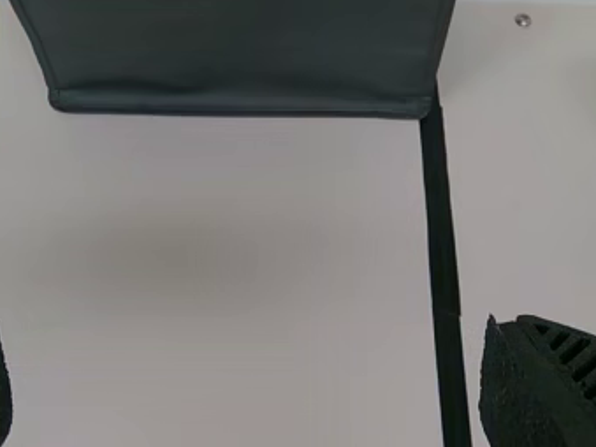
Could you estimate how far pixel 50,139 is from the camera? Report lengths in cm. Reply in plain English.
Pixel 50,139 has a depth from the camera of 53.6 centimetres.
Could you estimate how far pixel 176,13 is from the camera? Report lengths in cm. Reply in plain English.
Pixel 176,13 has a depth from the camera of 47.6 centimetres.
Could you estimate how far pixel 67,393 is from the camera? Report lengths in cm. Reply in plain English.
Pixel 67,393 has a depth from the camera of 43.4 centimetres.
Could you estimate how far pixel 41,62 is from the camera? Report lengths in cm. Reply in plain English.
Pixel 41,62 has a depth from the camera of 52.0 centimetres.
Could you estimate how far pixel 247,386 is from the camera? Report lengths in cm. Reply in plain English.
Pixel 247,386 has a depth from the camera of 43.9 centimetres.
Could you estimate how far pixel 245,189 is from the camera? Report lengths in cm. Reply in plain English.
Pixel 245,189 has a depth from the camera of 51.5 centimetres.
